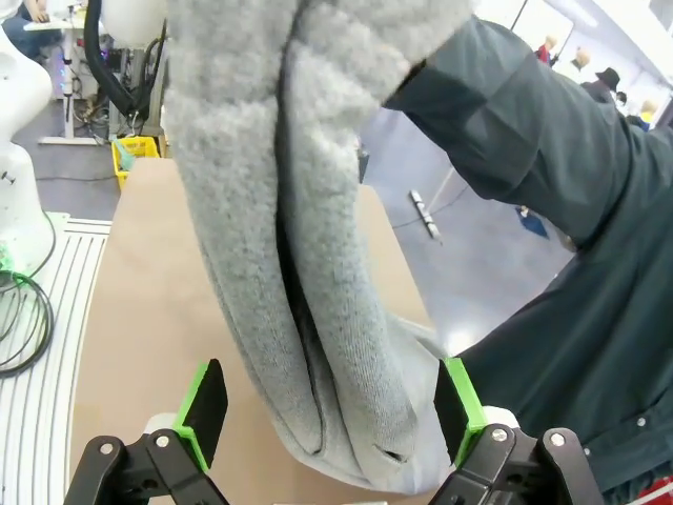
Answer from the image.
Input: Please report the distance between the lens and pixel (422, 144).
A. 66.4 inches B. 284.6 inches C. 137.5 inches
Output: C.
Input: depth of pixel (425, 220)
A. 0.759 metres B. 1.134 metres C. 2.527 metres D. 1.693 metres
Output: C.
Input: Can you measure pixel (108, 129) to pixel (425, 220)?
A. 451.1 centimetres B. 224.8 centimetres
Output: B.
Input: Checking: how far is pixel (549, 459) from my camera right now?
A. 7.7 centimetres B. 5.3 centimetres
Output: A.
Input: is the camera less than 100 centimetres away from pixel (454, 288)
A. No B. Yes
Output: A.
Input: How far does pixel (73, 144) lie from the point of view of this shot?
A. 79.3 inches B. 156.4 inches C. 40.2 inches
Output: A.
